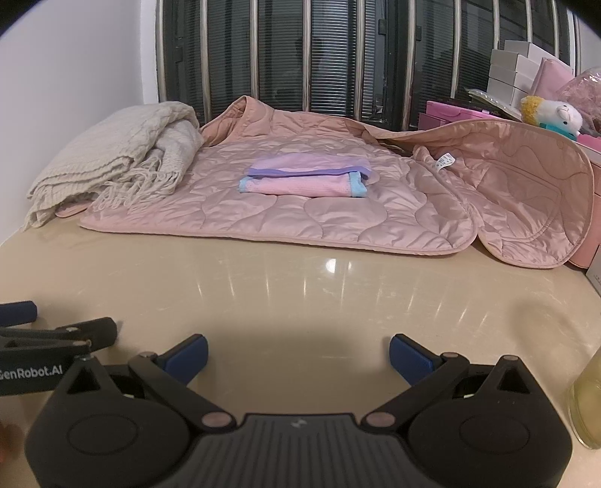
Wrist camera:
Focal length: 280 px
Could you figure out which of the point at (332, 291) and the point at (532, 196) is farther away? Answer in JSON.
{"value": "point at (532, 196)"}
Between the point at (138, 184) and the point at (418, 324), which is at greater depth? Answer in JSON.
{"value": "point at (138, 184)"}
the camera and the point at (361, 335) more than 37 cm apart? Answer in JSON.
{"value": false}
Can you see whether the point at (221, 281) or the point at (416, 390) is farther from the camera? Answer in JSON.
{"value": "point at (221, 281)"}
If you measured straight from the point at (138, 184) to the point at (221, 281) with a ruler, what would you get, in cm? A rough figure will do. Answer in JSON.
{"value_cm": 22}
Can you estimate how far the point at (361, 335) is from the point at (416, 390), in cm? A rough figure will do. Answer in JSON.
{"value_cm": 10}
